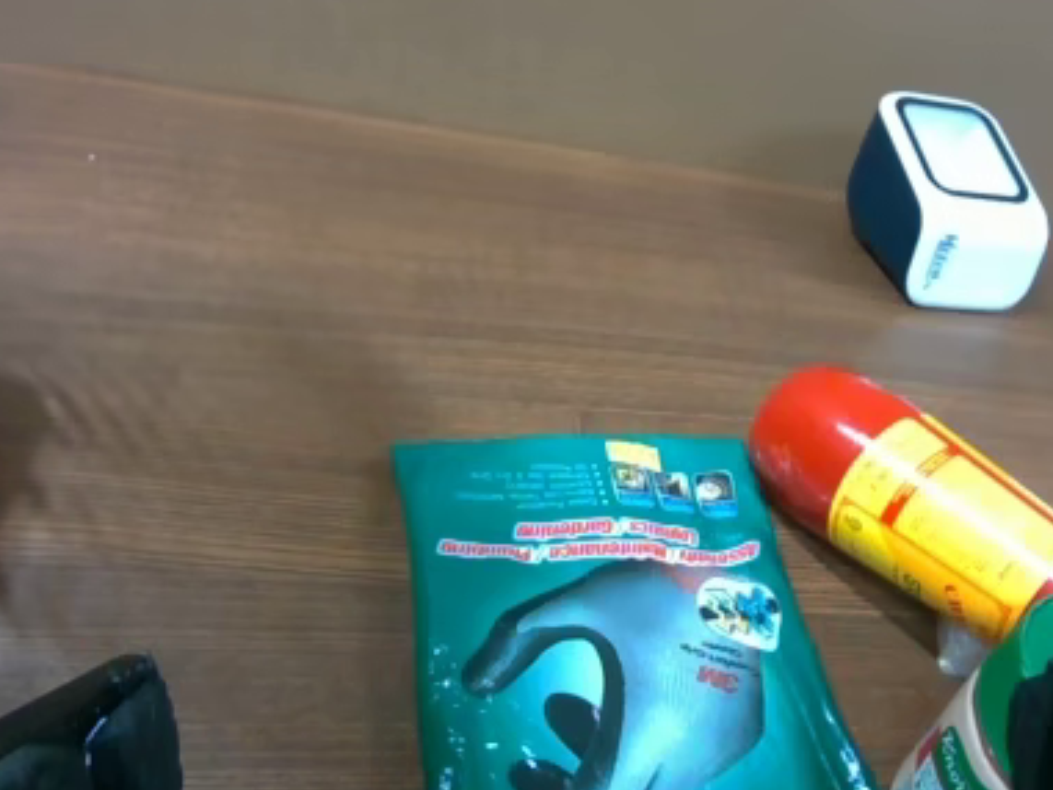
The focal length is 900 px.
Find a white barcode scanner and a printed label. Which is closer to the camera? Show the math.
White barcode scanner: pixel (941, 194), depth ~ 51.1 cm
Printed label: pixel (941, 523), depth ~ 29.6 cm
Depths: 29.6 < 51.1
Closer to the camera: printed label
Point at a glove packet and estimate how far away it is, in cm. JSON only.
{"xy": [639, 755], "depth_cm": 24.5}
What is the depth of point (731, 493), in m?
0.347
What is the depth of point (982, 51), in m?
0.597
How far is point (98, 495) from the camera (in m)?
0.301
